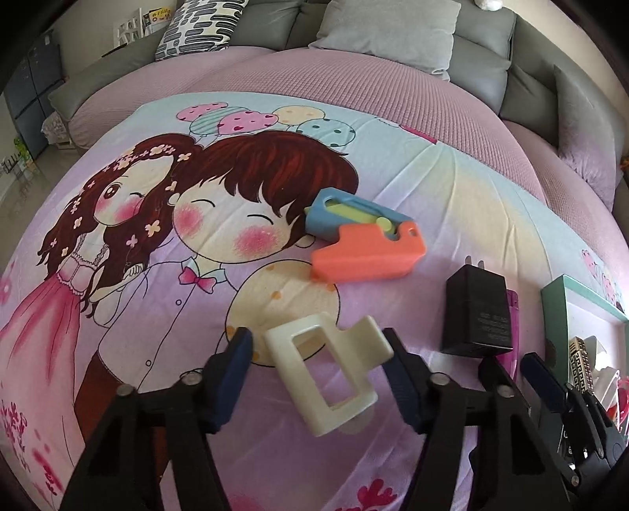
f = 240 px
Depth-wise, of the black charger plug at x=478, y=315 and the point at x=227, y=90, the nearer is the black charger plug at x=478, y=315.
Seen from the camera, the point at x=480, y=347 lies at a depth of 10.5 cm.
Looking through the camera, the point at x=129, y=360 is about 10.6 cm away.
